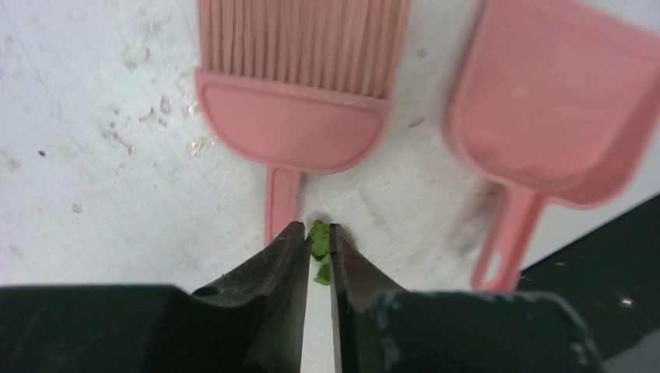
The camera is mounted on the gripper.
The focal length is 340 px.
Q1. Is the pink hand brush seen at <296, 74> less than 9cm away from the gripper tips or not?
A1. No.

